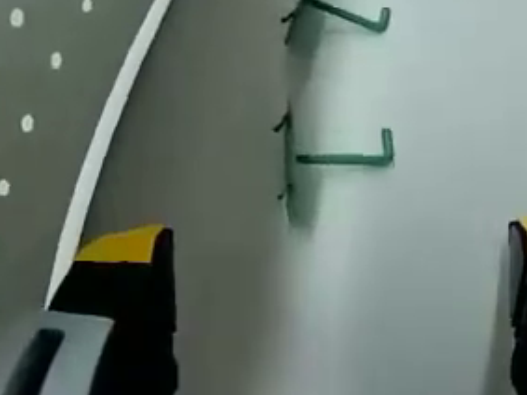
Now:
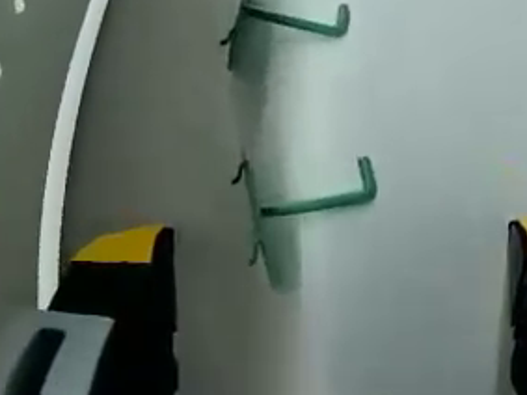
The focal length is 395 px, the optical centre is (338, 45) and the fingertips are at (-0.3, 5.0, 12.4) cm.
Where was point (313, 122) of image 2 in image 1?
[349, 94]
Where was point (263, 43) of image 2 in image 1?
[315, 29]
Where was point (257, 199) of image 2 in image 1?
[292, 148]
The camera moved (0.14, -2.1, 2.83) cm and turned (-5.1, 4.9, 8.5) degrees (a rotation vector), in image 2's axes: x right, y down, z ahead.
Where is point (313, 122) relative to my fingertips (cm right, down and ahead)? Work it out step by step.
In image 1: (349, 94)
Lens distortion: small
Without the rotation = (349, 94) rotated by (5.1, -4.9, -8.5) degrees = (320, 59)
Disparity in y = 59 - 122 = -63 px
Pixels from centre = 59 - 45 = 14 px
Depth = (focal length * move down - pixels from centre * move ahead) / disparity = (395 * (-2.1) - 14 * 2.83) / (-63) = (-829.5 - 39.62) / (-63) = -869.12 / (-63) = 13.8 cm
Right of the camera = (x - centre x) * depth / focal length = (313 - 338) * 13.8 / 395 = -0.9 cm
Down from the camera = (y - centre y) * depth / focal length = (122 - 45) * 13.8 / 395 = 2.7 cm
Offset = (right, down, depth) - fingertips = (-0.9, 2.7, 13.8) - (-0.3, 5.0, 12.4) = (-0.6, -2.3, 1.4) cm
If I closed now, would that point be between the fingertips? no
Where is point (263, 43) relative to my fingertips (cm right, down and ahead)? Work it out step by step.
In image 1: (315, 29)
Lens distortion: small
Without the rotation = (315, 29) rotated by (5.1, -4.9, -8.5) degrees = (276, 0)
Disparity in y = 0 - 43 = -43 px
Pixels from centre = 0 - 45 = -45 px
Depth = (focal length * move down - pixels from centre * move ahead) / disparity = (395 * (-2.1) - (-45) * 2.83) / (-43) = (-829.5 - (-127.35)) / (-43) = -702.15 / (-43) = 16.3 cm
Right of the camera = (x - centre x) * depth / focal length = (263 - 338) * 16.3 / 395 = -3.1 cm
Down from the camera = (y - centre y) * depth / focal length = (43 - 45) * 16.3 / 395 = -0.1 cm
Offset = (right, down, depth) - fingertips = (-3.1, -0.1, 16.3) - (-0.3, 5.0, 12.4) = (-2.8, -5.1, 3.9) cm
If I closed now, would that point be between the fingertips? no
